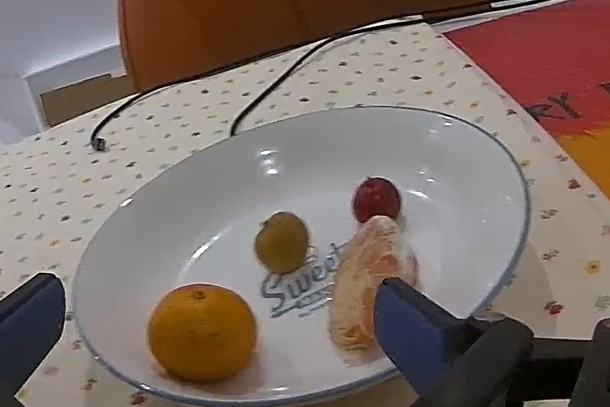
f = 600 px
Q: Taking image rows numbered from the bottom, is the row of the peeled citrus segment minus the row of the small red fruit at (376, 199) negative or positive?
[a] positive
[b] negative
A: b
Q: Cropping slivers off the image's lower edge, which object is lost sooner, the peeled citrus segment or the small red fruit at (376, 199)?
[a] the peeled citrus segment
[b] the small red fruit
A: a
